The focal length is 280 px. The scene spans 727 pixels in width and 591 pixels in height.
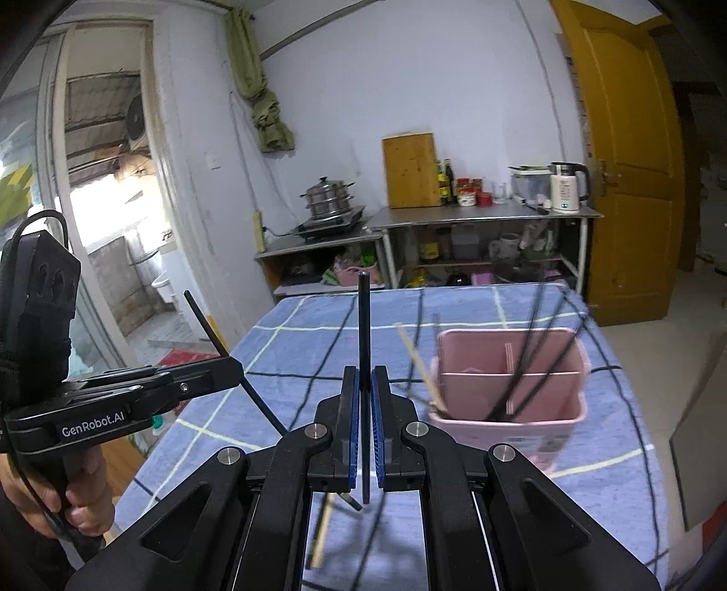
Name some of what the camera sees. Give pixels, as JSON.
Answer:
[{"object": "light wooden chopstick", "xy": [420, 364]}]

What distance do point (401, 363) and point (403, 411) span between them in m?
0.37

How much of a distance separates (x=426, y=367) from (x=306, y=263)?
131.3 centimetres

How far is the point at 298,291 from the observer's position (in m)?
1.57

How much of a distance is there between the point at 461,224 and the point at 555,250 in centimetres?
60.8

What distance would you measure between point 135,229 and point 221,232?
2.54m

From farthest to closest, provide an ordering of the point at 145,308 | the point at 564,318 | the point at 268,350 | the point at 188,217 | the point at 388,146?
the point at 145,308 → the point at 388,146 → the point at 188,217 → the point at 268,350 → the point at 564,318

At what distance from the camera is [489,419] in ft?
0.80

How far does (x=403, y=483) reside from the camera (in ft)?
0.21

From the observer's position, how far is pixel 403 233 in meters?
1.54

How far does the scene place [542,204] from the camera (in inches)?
44.86

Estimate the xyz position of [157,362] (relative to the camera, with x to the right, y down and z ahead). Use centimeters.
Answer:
(-182.5, 50.6, 198.6)

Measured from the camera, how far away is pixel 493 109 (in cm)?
116.6

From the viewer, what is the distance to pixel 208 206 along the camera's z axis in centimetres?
116.7

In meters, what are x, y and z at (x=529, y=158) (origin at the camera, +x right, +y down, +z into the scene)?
(0.971, -0.850, 1.239)

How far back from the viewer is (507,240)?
1.41 metres

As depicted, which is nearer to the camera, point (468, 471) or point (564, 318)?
point (468, 471)

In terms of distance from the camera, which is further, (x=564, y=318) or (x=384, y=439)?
(x=564, y=318)
